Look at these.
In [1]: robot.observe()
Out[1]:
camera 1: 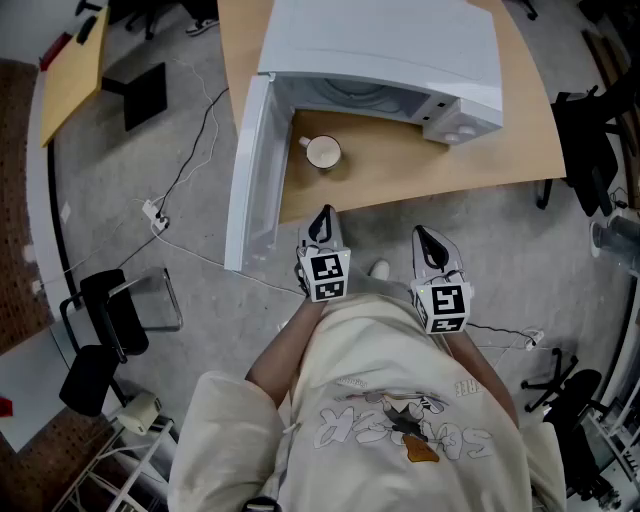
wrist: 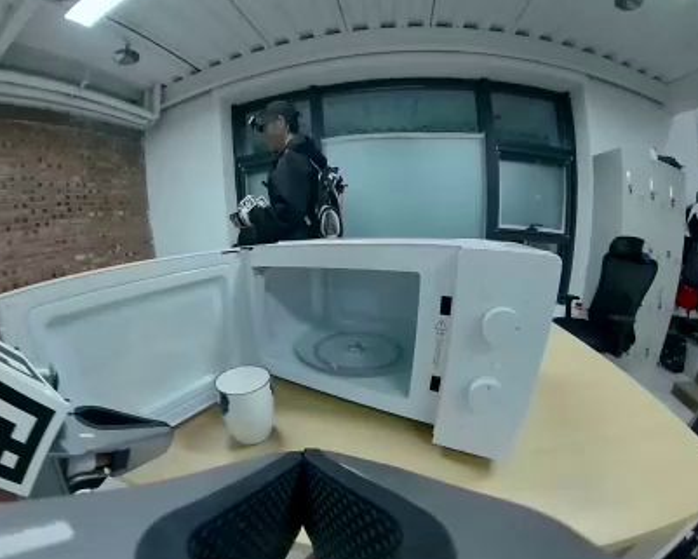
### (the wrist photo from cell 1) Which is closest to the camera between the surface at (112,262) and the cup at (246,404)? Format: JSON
{"estimate": "cup at (246,404)"}

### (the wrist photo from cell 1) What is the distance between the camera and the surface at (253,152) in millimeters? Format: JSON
{"estimate_mm": 2762}

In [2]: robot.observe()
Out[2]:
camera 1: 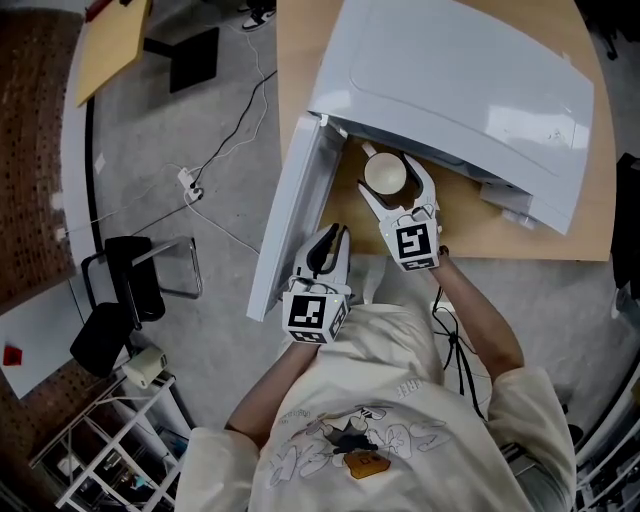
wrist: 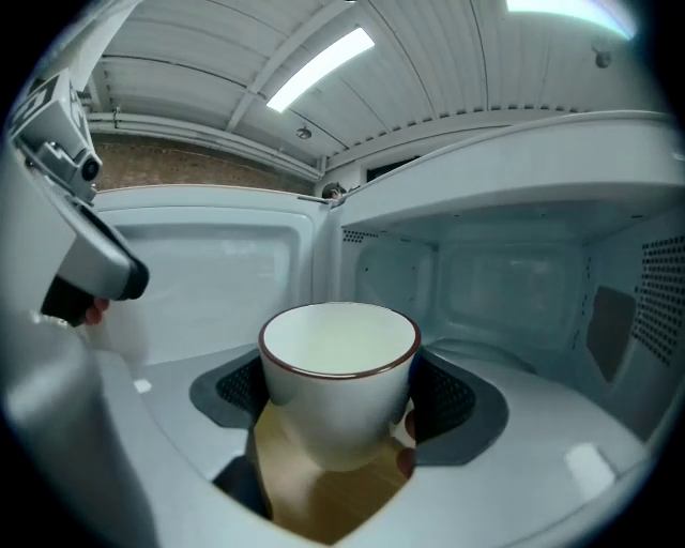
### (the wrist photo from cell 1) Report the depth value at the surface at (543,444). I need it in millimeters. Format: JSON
{"estimate_mm": 281}

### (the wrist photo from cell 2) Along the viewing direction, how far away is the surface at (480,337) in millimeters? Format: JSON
{"estimate_mm": 222}

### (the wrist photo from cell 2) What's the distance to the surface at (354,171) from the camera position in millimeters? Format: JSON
{"estimate_mm": 2619}

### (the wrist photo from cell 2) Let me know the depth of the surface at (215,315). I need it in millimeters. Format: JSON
{"estimate_mm": 142}

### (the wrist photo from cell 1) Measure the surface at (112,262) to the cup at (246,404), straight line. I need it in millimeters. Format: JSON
{"estimate_mm": 3160}

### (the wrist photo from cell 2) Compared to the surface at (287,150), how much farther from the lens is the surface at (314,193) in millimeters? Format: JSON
{"estimate_mm": 828}

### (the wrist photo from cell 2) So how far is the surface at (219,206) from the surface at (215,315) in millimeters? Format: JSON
{"estimate_mm": 111}

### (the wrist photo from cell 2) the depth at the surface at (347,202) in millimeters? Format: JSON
{"estimate_mm": 176}

